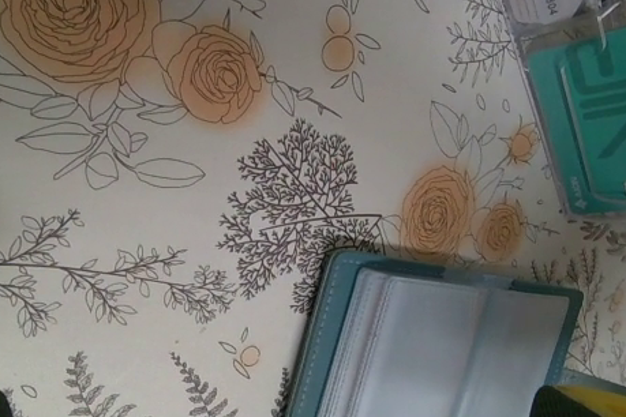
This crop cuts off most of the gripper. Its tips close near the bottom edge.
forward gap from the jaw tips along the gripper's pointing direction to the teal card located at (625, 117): 13.5 centimetres
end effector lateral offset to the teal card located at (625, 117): 14.2 centimetres to the right
